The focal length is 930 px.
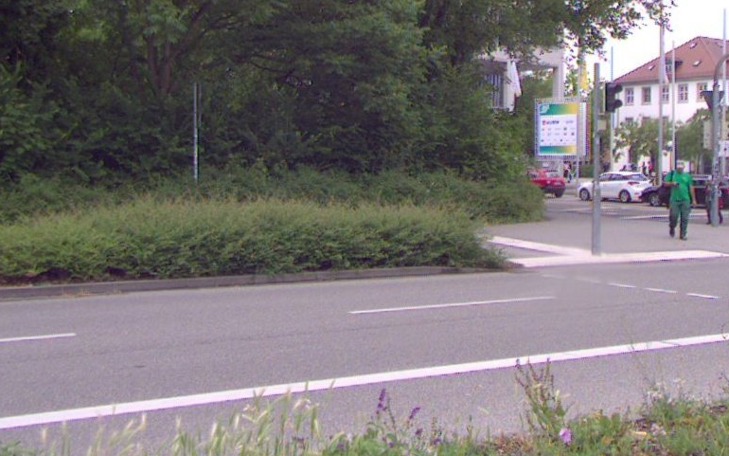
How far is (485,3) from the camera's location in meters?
29.8

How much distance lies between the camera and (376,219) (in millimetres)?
14360

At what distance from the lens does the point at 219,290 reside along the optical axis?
11.4 meters

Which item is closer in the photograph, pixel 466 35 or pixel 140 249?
pixel 140 249

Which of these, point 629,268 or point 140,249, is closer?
point 140,249

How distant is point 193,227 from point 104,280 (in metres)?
1.46

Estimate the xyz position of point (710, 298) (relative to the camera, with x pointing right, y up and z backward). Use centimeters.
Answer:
(399, -76, -1105)

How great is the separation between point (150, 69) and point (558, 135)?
117ft

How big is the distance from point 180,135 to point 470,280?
33.5ft

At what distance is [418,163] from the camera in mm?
25067

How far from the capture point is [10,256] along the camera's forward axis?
11.7m

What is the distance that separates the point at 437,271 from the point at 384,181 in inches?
330

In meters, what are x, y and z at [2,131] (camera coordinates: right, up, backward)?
(-7.20, 1.84, -18.19)

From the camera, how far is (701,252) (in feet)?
56.9

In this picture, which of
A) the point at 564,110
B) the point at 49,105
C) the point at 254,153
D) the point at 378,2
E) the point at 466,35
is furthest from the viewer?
the point at 564,110

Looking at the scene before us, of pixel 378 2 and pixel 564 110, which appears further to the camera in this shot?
pixel 564 110

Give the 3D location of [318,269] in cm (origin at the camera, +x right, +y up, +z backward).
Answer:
(-68, -57, -1361)

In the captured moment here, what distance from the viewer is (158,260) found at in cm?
1255

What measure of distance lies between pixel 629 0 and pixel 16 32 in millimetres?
20145

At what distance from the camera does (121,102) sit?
20.0 meters

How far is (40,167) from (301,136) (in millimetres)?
5822

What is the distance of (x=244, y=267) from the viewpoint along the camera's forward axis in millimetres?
13152

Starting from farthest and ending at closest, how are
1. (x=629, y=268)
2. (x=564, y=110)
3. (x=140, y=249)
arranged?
1. (x=564, y=110)
2. (x=629, y=268)
3. (x=140, y=249)
